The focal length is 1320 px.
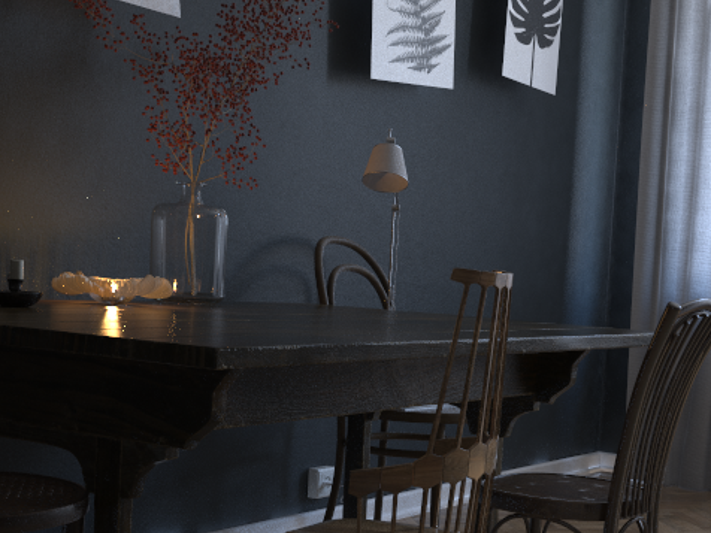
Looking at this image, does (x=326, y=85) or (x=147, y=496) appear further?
(x=326, y=85)

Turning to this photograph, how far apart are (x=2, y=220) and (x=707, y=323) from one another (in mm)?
1585

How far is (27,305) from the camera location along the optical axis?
2.61 metres

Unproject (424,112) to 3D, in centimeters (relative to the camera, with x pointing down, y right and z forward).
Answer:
(-51, 23, 446)

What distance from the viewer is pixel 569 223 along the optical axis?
211 inches

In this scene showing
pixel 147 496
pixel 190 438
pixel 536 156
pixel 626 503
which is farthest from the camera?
pixel 536 156

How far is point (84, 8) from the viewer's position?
3.26m

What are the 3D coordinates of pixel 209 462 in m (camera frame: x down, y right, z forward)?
(0.54, -0.40, 3.68)

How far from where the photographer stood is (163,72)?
3259 millimetres

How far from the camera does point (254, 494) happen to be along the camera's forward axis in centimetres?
384

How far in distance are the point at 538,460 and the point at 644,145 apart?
1366 mm

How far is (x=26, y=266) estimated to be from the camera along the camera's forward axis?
3149 millimetres

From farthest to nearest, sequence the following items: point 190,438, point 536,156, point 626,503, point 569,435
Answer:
1. point 569,435
2. point 536,156
3. point 626,503
4. point 190,438

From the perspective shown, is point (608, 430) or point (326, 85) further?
point (608, 430)

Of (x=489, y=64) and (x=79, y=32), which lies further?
(x=489, y=64)

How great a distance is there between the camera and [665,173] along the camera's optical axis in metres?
5.36

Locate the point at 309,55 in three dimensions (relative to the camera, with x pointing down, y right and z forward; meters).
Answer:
(-0.61, -0.13, 3.95)

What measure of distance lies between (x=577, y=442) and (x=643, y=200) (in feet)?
3.46

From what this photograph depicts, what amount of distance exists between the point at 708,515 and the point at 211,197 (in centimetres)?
223

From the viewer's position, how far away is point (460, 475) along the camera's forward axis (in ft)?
6.80

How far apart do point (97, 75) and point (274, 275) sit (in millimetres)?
834

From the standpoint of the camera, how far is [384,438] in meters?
3.96

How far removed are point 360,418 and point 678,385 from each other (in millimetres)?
975
